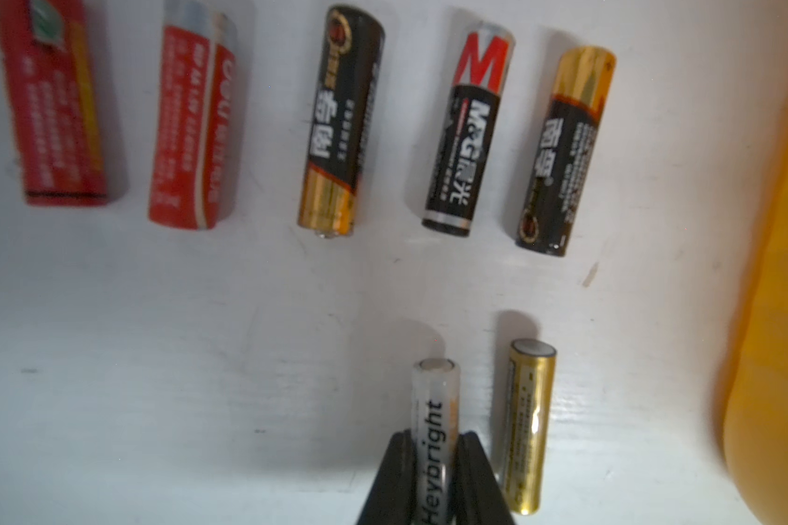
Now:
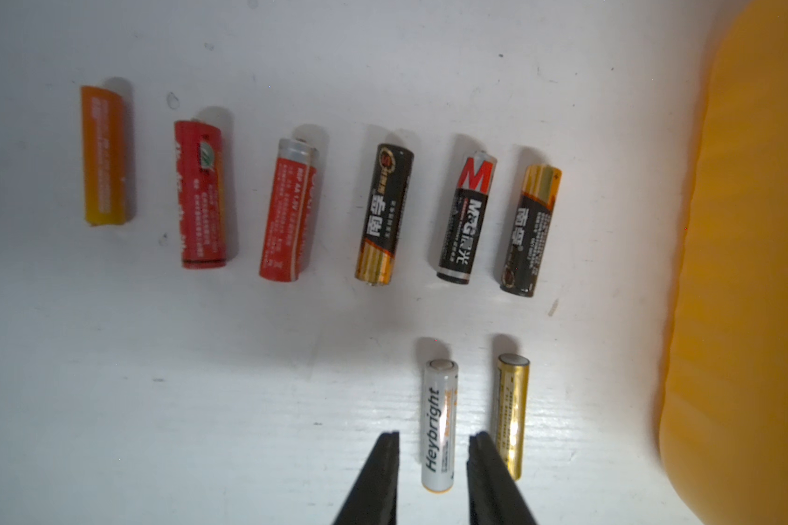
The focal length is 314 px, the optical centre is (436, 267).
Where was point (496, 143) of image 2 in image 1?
[514, 23]
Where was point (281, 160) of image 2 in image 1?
[168, 29]
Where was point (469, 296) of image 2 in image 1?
[470, 256]
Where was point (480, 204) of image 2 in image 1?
[487, 111]
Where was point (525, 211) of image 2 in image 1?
[557, 124]
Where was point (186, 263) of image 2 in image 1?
[31, 197]
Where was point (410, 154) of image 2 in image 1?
[377, 27]
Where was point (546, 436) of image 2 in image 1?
[574, 448]
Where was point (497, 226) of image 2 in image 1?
[511, 155]
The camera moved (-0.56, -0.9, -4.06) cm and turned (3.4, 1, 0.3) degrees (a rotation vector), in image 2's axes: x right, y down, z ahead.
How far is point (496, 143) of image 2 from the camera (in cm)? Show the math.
Match in image 1: (514, 23)
Lens distortion: small, but non-square pixels can throw off triangulation
Estimated depth ~ 13.0 cm
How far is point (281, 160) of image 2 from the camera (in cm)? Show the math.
Match in image 1: (168, 29)
Lens distortion: small, but non-square pixels can throw off triangulation
Estimated depth ~ 11.0 cm
